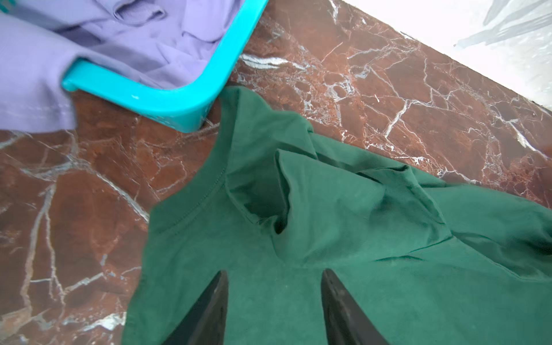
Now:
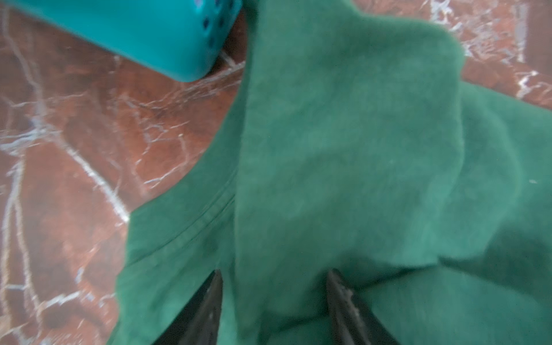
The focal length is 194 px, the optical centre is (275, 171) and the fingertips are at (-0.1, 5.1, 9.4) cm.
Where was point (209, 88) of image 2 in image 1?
[198, 136]
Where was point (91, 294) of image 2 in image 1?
[113, 272]
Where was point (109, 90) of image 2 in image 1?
[131, 137]
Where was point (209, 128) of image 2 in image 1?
[200, 157]
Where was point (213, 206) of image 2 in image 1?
[206, 198]
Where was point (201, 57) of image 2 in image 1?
[197, 122]
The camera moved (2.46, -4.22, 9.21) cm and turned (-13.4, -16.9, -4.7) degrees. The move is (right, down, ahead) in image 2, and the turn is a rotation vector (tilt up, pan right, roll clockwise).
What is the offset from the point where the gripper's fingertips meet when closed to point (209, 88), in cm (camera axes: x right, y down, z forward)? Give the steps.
Match in image 1: (198, 136)
Lens distortion: small
Without the rotation = (198, 136) rotated by (13.4, 16.9, 4.7) degrees = (261, 86)
Disparity in x = 261 - 209 = 52 px
Pixels from centre = 261 - 275 = -14 px
Depth = (focal length * move right - pixels from centre * move ahead) / disparity = (194 * 2.46 - (-14) * 9.21) / 52 = (477.24 - (-128.94)) / 52 = 606.18 / 52 = 11.7 cm
Right of the camera ~ -4.0 cm
Down from the camera ~ -4.7 cm
Offset = (right, down, depth) - fingertips = (-4.0, -4.7, 11.7) - (-0.1, 5.1, 9.4) = (-3.9, -9.8, 2.3) cm
If I closed now, would that point be between the fingertips? no
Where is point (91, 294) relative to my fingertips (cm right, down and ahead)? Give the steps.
Match in image 1: (113, 272)
Lens distortion: small
Without the rotation = (113, 272) rotated by (13.4, 16.9, 4.7) degrees = (196, 200)
Disparity in x = 196 - 91 = 105 px
Pixels from centre = 196 - 275 = -79 px
Depth = (focal length * move right - pixels from centre * move ahead) / disparity = (194 * 2.46 - (-79) * 9.21) / 105 = (477.24 - (-727.59)) / 105 = 1204.83 / 105 = 11.5 cm
Right of the camera ~ -10.9 cm
Down from the camera ~ 6.9 cm
Offset = (right, down, depth) - fingertips = (-10.9, 6.9, 11.5) - (-0.1, 5.1, 9.4) = (-10.8, 1.8, 2.1) cm
If I closed now, would that point be between the fingertips? no
